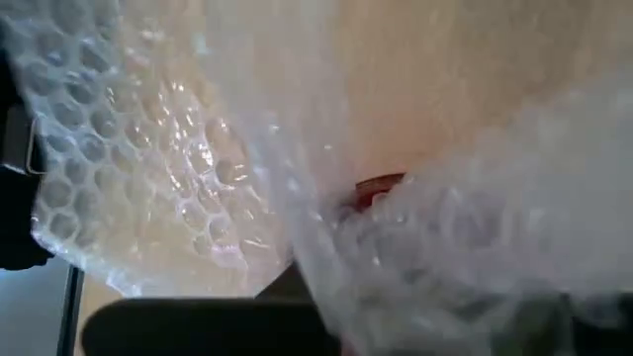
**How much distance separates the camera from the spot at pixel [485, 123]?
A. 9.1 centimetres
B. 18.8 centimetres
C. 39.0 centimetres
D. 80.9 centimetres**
B

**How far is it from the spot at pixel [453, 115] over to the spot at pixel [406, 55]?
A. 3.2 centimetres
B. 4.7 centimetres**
B

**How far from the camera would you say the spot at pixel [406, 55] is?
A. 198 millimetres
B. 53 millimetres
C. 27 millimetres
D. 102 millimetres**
A

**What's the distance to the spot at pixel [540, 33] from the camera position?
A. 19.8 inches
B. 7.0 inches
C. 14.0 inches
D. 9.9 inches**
B

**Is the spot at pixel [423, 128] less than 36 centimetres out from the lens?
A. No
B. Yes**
B

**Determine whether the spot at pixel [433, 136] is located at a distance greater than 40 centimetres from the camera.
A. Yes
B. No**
B

